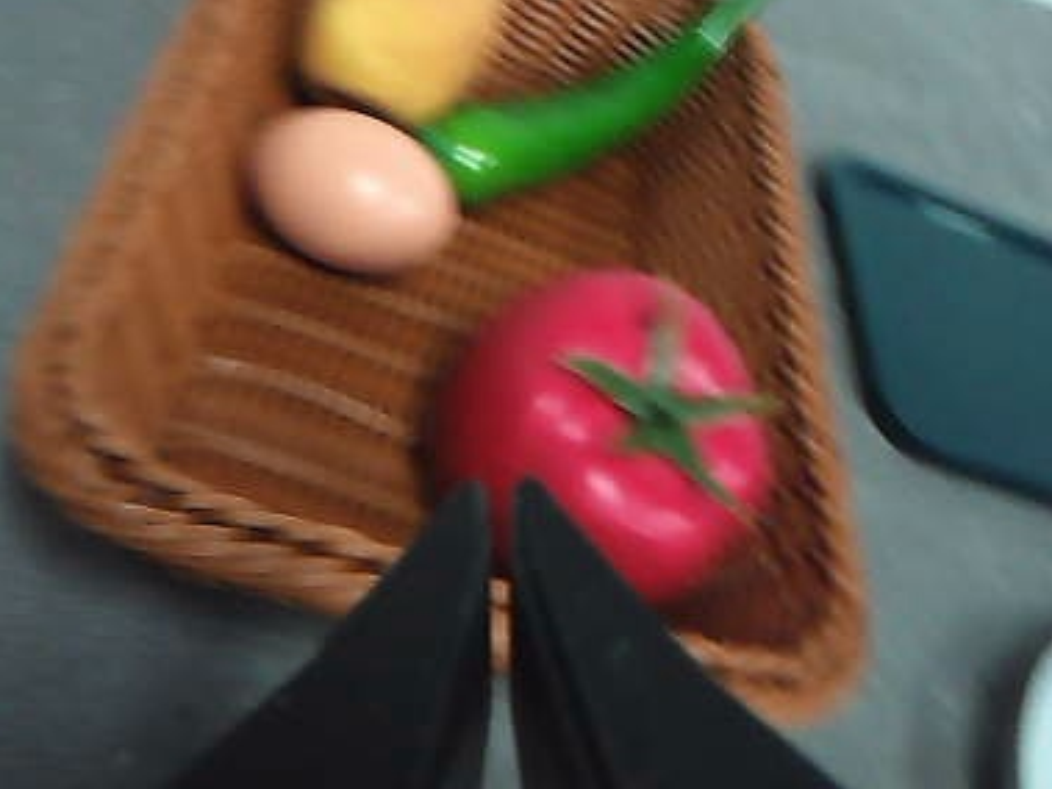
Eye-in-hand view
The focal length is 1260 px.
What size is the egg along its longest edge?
Roughly 60 millimeters

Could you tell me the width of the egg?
Roughly 41 millimeters

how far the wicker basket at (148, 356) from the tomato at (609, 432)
Roughly 110 millimeters

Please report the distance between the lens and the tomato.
Roughly 284 millimeters

